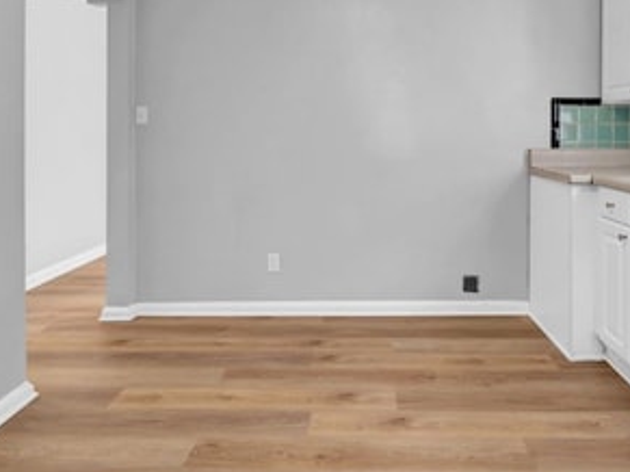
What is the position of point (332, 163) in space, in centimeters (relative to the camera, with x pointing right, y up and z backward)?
(12, 46, -405)

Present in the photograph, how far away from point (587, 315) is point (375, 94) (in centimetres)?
176

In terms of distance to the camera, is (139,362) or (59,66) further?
(59,66)

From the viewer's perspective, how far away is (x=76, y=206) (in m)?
5.98

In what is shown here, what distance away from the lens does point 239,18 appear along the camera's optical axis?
156 inches

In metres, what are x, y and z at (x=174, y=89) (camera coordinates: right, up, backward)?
(-0.85, 0.91, -4.06)

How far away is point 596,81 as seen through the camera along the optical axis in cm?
386

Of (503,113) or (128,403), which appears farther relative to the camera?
(503,113)

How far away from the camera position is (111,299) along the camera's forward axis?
4206 mm

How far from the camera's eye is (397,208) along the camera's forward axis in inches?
160

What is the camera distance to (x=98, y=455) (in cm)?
249

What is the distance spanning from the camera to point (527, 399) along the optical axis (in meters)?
2.82

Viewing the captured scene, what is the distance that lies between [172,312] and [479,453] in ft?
7.76

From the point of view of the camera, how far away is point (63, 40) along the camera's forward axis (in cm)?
561

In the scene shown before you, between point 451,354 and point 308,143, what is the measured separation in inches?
59.5

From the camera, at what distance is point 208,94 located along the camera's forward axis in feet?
13.3

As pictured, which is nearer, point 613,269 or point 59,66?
point 613,269

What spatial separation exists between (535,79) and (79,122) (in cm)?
400

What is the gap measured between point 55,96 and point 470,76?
11.3 feet

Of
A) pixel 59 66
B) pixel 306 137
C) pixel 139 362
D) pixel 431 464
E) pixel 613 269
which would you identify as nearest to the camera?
pixel 431 464

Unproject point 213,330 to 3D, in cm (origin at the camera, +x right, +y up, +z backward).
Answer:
(-56, -52, -393)

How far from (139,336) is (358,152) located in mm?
1628

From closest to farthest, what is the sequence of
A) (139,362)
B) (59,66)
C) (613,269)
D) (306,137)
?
(613,269) → (139,362) → (306,137) → (59,66)
